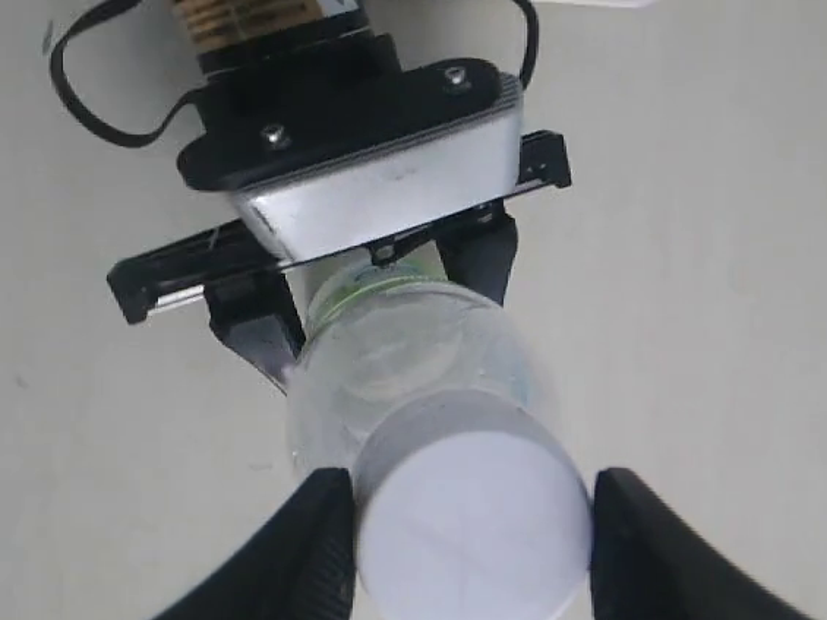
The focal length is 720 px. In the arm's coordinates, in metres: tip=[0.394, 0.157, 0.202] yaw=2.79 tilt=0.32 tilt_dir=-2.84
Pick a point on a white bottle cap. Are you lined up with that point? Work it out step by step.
White bottle cap: at (469, 528)
Going straight down, the gripper lands at: (339, 315)
Offset right in the picture ≈ -0.008 m, after correcting for the viewing angle (in raw pixels, the point is right of the landing spot)
Offset up in the picture ≈ 0.009 m, after correcting for the viewing angle (in raw pixels, the point is below the landing spot)
Picture right, in the arm's axes = (cos(yaw), sin(yaw)) = (cos(2.79), sin(2.79)) = (-0.939, 0.344)
Picture up, in the arm's axes = (-sin(yaw), cos(yaw)) = (-0.344, -0.939)
Move = offset right · picture right + offset up · picture up = -0.008 · (-0.939, 0.344) + 0.009 · (-0.344, -0.939) = (0.004, -0.011) m
New position = tip + move = (0.394, 0.157) + (0.004, -0.011) = (0.398, 0.146) m
Length of the move = √(0.004² + (-0.011)²) = 0.012 m
Lined up (within 0.02 m)? 0.012 < 0.02, so yes
